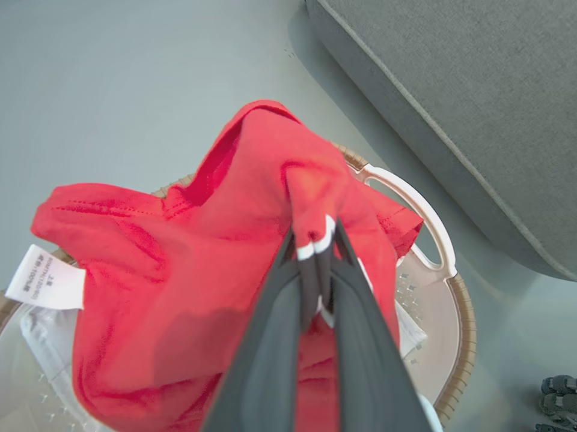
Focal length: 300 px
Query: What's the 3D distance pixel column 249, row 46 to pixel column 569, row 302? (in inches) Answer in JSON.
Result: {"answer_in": 23.5}
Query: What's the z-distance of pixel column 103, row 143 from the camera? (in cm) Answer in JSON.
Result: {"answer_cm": 32.8}
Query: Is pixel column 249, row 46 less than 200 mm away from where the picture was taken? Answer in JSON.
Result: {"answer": false}
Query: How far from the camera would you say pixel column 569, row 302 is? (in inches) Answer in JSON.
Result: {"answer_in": 15.4}
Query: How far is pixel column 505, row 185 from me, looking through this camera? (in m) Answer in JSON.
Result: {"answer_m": 0.283}
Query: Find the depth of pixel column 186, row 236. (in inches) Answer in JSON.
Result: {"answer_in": 5.4}
